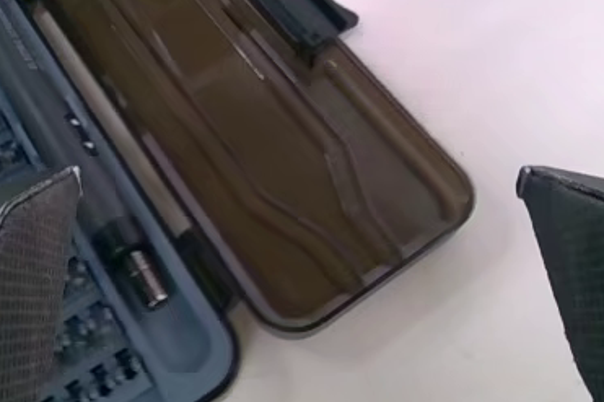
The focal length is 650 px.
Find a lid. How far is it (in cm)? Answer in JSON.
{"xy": [311, 179], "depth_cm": 20.9}
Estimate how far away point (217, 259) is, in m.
0.201
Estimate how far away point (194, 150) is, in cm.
21.8
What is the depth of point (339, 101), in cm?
22.3
